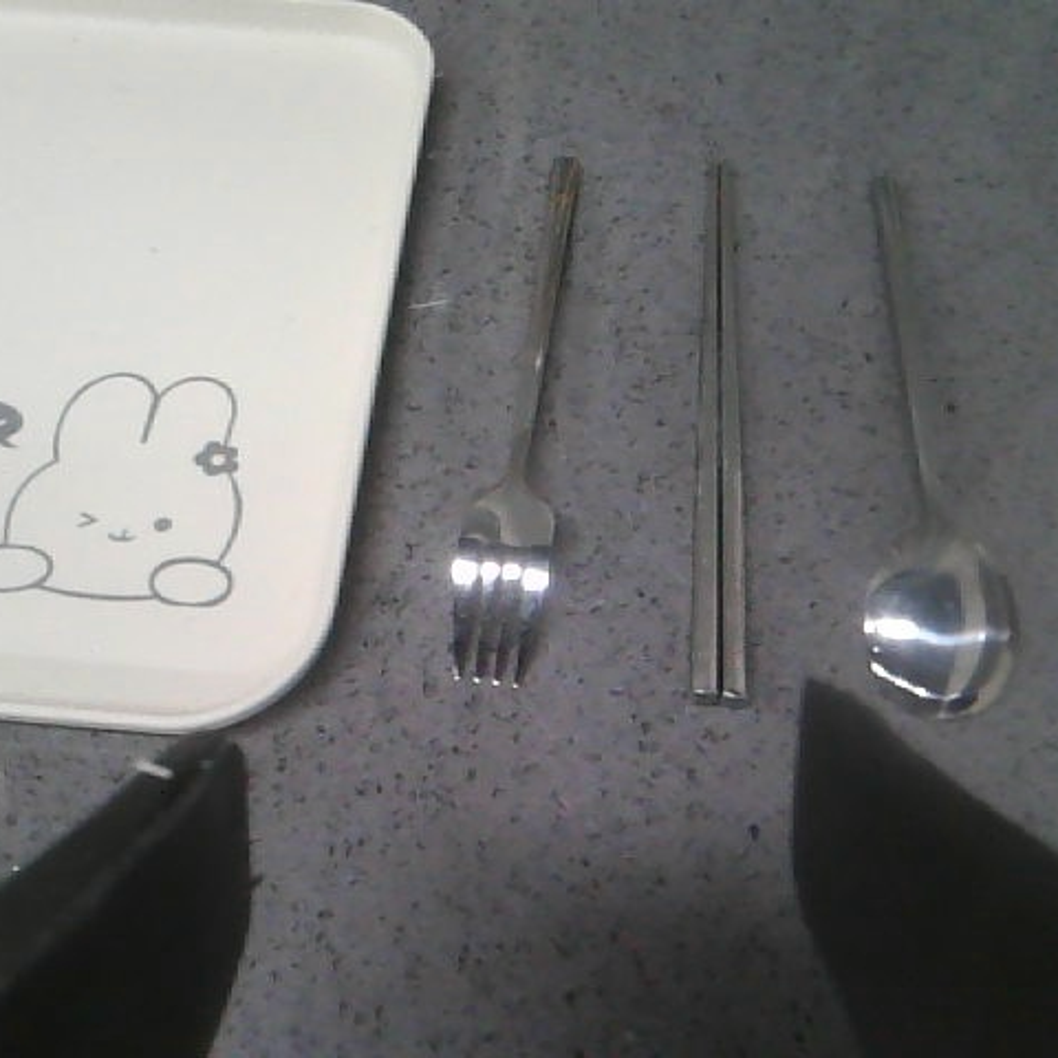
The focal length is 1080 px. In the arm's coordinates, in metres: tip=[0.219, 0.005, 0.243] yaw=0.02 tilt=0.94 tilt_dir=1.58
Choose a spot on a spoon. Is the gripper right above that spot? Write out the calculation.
Spoon: at (937, 622)
Where the gripper would land: (527, 1011)
Offset right in the image ≈ 0.105 m
Offset up in the image ≈ 0.088 m
Image right, in the arm's axes = (cos(yaw), sin(yaw)) = (cos(0.02), sin(0.02)) = (1.000, 0.020)
Image up, in the arm's axes = (-sin(yaw), cos(yaw)) = (-0.020, 1.000)
Move = offset right * image right + offset up * image up = 0.105 * (1.000, 0.020) + 0.088 * (-0.020, 1.000) = (0.103, 0.090) m
New position = tip + move = (0.219, 0.005) + (0.103, 0.090) = (0.322, 0.095) m
Length of the move = sqrt(0.103^2 + 0.090^2) = 0.137 m
Lined up (within 0.02 m)? 0.137 >= 0.02, so no
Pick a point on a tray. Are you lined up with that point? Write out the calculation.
Tray: at (104, 225)
Where the gripper would land: (527, 1011)
Offset right in the image ≈ -0.127 m
Offset up in the image ≈ 0.224 m
Image right, in the arm's axes = (cos(yaw), sin(yaw)) = (cos(0.02), sin(0.02)) = (1.000, 0.020)
Image up, in the arm's axes = (-sin(yaw), cos(yaw)) = (-0.020, 1.000)
Move = offset right * image right + offset up * image up = -0.127 * (1.000, 0.020) + 0.224 * (-0.020, 1.000) = (-0.131, 0.221) m
New position = tip + move = (0.219, 0.005) + (-0.131, 0.221) = (0.088, 0.226) m
Length of the move = sqrt((-0.131)^2 + 0.221^2) = 0.257 m
Lined up (within 0.02 m)? 0.257 >= 0.02, so no
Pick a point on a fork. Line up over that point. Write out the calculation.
Fork: at (501, 571)
Where the gripper would land: (527, 1011)
Offset right in the image ≈ -0.004 m
Offset up in the image ≈ 0.102 m
Image right, in the arm's axes = (cos(yaw), sin(yaw)) = (cos(0.02), sin(0.02)) = (1.000, 0.020)
Image up, in the arm's axes = (-sin(yaw), cos(yaw)) = (-0.020, 1.000)
Move = offset right * image right + offset up * image up = -0.004 * (1.000, 0.020) + 0.102 * (-0.020, 1.000) = (-0.006, 0.102) m
New position = tip + move = (0.219, 0.005) + (-0.006, 0.102) = (0.213, 0.107) m
Length of the move = sqrt((-0.006)^2 + 0.102^2) = 0.102 m
Lined up to begin with (within 0.02 m)? 0.102 >= 0.02, so no
